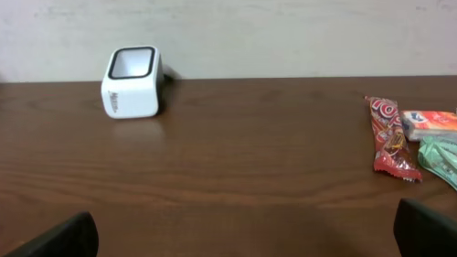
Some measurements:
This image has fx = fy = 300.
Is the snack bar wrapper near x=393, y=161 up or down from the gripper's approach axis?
Move down.
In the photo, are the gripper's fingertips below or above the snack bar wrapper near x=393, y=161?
In the photo, the gripper's fingertips are below the snack bar wrapper near x=393, y=161.
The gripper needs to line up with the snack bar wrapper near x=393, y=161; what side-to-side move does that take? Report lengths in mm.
That's 178 mm to the right.
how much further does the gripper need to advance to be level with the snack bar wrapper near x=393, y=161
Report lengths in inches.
Approximately 8.7 in.
